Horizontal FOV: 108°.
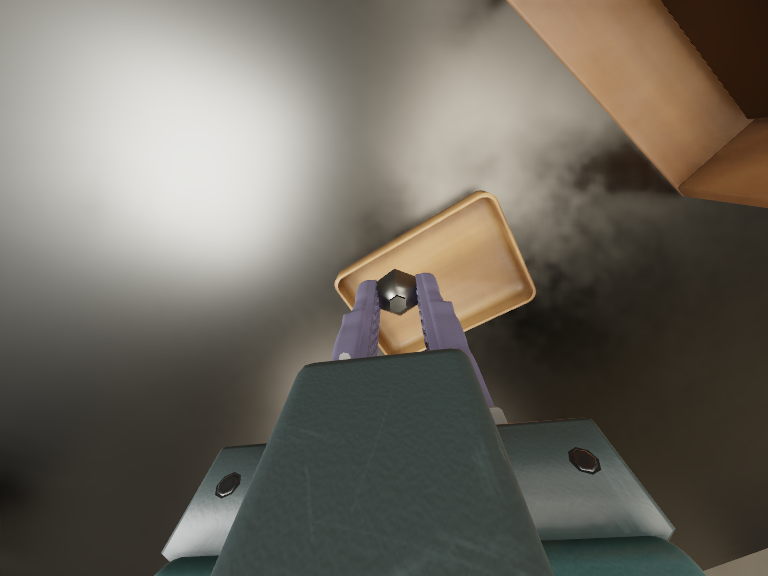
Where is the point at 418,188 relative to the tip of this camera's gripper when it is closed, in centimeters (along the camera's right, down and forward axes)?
(1.8, -7.7, 4.4)

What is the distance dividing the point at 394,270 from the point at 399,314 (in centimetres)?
2.5

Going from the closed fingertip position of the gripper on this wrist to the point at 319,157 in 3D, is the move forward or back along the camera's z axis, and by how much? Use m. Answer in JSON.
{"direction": "forward", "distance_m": 0.037}

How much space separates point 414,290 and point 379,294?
0.020m

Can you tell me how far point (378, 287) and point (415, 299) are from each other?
0.022 m

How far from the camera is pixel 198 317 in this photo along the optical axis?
268 mm

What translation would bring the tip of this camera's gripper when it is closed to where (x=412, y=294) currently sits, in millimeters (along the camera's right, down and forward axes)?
(7, 3, -15)

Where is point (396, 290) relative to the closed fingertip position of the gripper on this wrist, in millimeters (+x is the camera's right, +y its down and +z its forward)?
(-1, 1, -18)

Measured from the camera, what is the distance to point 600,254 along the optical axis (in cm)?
23.1

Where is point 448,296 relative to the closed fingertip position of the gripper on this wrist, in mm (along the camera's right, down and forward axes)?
(49, 7, 80)

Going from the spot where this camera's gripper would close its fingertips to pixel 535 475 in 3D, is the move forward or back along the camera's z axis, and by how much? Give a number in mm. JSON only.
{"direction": "back", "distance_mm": 120}

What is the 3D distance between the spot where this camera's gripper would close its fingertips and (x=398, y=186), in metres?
0.090

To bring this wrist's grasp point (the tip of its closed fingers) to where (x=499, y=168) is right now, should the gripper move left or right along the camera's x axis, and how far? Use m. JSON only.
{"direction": "right", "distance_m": 0.077}

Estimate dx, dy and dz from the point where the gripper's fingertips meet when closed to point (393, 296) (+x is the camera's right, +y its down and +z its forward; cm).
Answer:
(-0.3, 0.4, -1.8)

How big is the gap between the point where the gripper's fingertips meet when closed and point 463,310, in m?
0.109

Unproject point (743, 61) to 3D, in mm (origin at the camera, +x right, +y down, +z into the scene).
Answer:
(199, -125, 155)

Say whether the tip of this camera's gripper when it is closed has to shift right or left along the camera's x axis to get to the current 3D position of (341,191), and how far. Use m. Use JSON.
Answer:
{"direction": "left", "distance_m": 0.041}

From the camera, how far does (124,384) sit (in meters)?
0.309

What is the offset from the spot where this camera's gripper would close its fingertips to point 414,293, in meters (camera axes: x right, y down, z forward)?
(0.009, 0.002, -0.014)

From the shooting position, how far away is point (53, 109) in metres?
0.197
